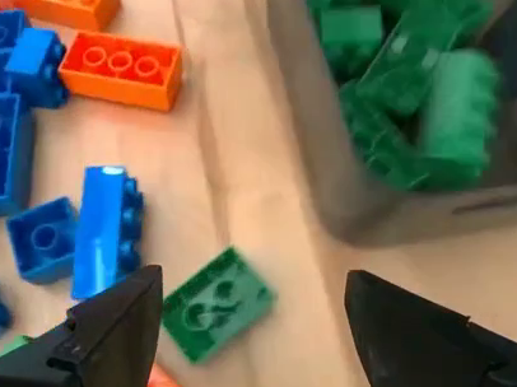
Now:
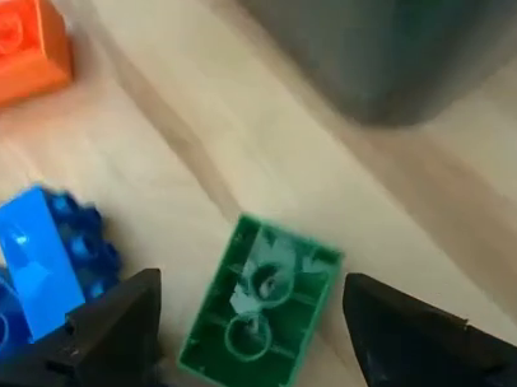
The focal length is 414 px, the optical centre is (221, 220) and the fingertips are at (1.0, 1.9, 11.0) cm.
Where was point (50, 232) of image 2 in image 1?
[116, 200]
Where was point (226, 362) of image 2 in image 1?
[178, 324]
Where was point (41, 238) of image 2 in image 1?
[109, 201]
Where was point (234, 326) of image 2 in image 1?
[193, 306]
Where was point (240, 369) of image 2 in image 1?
[184, 333]
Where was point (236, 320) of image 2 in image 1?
[196, 303]
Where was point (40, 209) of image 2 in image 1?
[117, 182]
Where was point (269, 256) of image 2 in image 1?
[234, 278]
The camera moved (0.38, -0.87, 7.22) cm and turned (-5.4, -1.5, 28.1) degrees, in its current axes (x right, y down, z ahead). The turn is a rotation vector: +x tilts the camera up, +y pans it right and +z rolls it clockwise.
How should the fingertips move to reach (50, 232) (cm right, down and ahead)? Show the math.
Same point in image 1: (116, 200)
Lens distortion: small
Without the rotation = (116, 200) rotated by (5.4, 1.5, -28.1) degrees = (120, 212)
Shift in x = 120 − 50 = 70 px
Pixels from centre = 120 − 221 = -101 px
Depth = (focal length × move right − pixels from centre × move ahead) / shift = (414 × 0.38 − (-101) × 7.22) / 70 = (157.32 − (-729.22)) / 70 = 886.54 / 70 = 12.7 cm
Right of the camera = (x − centre x) × depth / focal length = (50 − 221) × 12.7 / 414 = -5.2 cm
Down from the camera = (y − centre y) × depth / focal length = (232 − 220) × 12.7 / 414 = 0.4 cm
Offset = (right, down, depth) − fingertips = (-5.2, 0.4, 12.7) − (1.0, 1.9, 11.0) = (-6.2, -1.5, 1.7) cm
Would closing now pinch that exact spot? no
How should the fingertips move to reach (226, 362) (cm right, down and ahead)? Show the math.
Same point in image 1: (178, 324)
Lens distortion: small
Without the rotation = (178, 324) rotated by (5.4, 1.5, -28.1) degrees = (233, 290)
Shift in y = 290 − 362 = -72 px
Pixels from centre = 290 − 220 = 70 px
Depth = (focal length × move down − pixels from centre × move ahead) / shift = (414 × (-0.87) − 70 × 7.22) / (-72) = (-360.18 − 505.4) / (-72) = -865.58 / (-72) = 12.0 cm
Right of the camera = (x − centre x) × depth / focal length = (226 − 221) × 12.0 / 414 = 0.1 cm
Down from the camera = (y − centre y) × depth / focal length = (362 − 220) × 12.0 / 414 = 4.1 cm
Offset = (right, down, depth) − fingertips = (0.1, 4.1, 12.0) − (1.0, 1.9, 11.0) = (-0.9, 2.2, 1.0) cm
Would closing now pinch that exact spot? no
